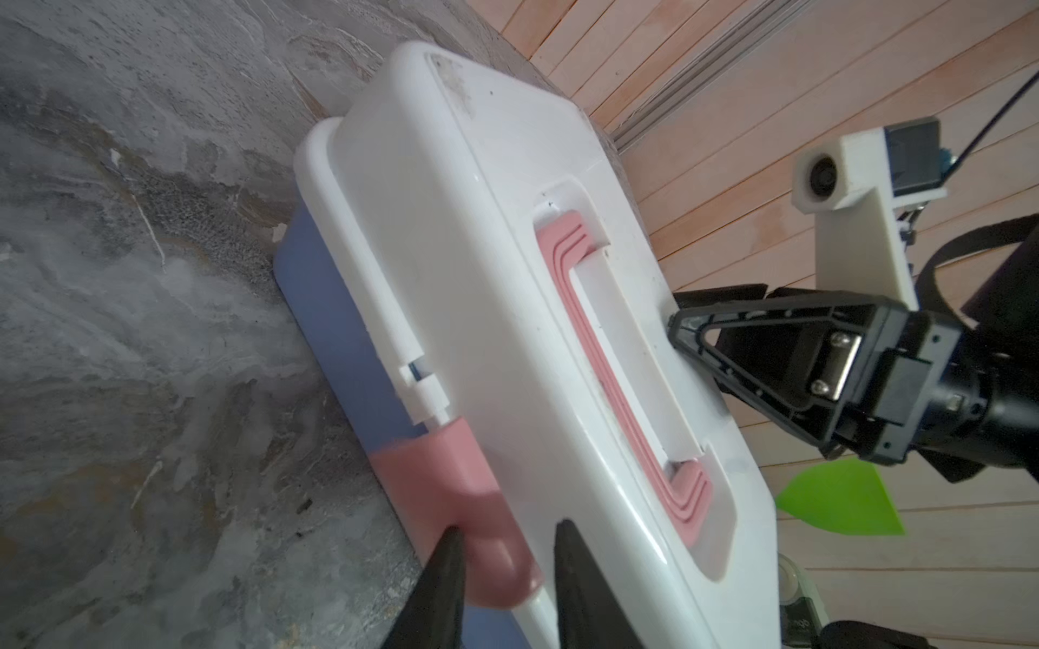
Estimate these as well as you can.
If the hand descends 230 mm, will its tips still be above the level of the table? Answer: no
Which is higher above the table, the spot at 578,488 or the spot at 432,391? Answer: the spot at 578,488
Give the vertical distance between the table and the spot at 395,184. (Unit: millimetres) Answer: 105 mm
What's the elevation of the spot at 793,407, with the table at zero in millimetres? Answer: 160 mm
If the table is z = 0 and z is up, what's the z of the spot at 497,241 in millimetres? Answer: 126 mm
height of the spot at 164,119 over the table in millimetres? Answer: 0 mm
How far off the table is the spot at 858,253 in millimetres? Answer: 206 mm
